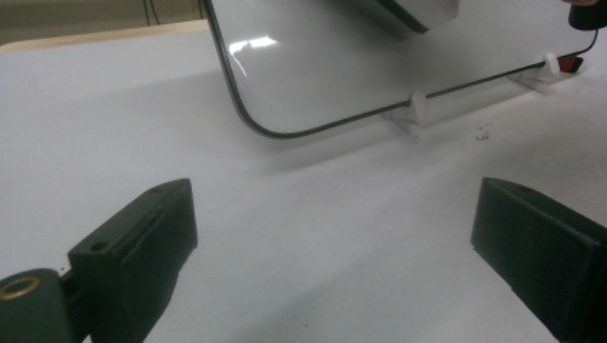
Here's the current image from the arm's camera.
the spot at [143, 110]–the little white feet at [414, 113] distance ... 21.6 cm
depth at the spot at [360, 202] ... 19.7 cm
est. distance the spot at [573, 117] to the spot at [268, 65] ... 27.8 cm
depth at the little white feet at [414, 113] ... 23.2 cm
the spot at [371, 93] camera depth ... 21.8 cm
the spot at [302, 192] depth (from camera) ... 20.1 cm
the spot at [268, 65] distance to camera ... 18.9 cm
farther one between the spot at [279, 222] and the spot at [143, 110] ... the spot at [143, 110]
